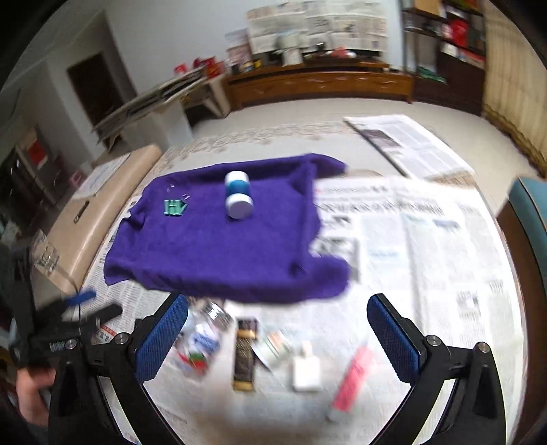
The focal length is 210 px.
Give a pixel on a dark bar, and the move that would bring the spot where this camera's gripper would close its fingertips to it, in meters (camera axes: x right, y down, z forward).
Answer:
(245,352), offset (-0.033, 0.081, 0.053)

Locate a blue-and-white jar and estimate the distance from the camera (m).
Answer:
(238, 194), 0.281 m

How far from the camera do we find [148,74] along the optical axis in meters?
1.78

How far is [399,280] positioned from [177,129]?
5.690ft

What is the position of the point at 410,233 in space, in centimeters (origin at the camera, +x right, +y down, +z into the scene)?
(16.9, 0.0, 23.1)

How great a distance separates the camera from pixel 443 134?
109.8 cm

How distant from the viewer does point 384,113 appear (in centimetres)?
135.7

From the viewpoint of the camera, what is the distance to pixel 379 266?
21.9 centimetres

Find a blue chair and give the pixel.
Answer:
[529, 212]

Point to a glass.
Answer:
(46,257)

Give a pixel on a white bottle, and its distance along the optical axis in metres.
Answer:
(306, 368), 0.152 metres

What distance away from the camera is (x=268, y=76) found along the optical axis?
1.58m

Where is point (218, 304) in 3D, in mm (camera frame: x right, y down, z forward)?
(-69, 82, 230)

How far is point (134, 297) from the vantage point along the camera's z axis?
25.6 centimetres

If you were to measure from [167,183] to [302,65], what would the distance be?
1.81 metres

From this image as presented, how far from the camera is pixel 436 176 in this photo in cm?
28.0

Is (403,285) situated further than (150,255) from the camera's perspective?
No

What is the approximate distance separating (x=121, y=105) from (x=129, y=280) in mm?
4405

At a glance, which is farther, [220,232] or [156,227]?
[156,227]

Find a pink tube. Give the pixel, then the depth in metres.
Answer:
(352, 380), 0.147 metres

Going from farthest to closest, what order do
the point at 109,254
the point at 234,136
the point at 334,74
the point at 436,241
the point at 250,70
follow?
the point at 250,70, the point at 334,74, the point at 234,136, the point at 109,254, the point at 436,241

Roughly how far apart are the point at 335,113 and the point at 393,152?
4.598 ft

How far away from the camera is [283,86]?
1.63m
